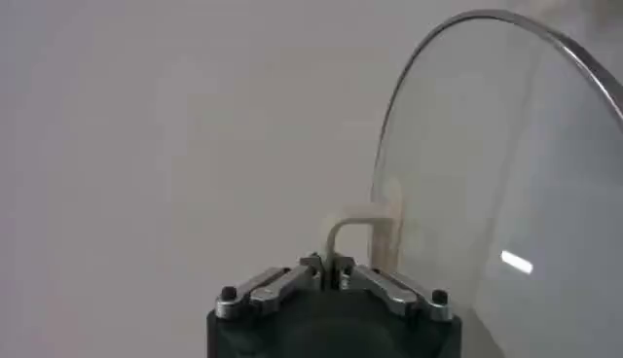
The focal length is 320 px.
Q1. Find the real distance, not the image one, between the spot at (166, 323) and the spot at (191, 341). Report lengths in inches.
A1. 2.6 in

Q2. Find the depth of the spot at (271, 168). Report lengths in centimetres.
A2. 58.2 cm

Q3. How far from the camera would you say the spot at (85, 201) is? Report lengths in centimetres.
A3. 63.9 cm

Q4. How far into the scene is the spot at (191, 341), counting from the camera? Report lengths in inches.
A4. 26.8 in

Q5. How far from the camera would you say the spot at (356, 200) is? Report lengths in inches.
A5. 22.7 in

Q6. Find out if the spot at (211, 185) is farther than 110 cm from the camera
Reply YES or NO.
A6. NO

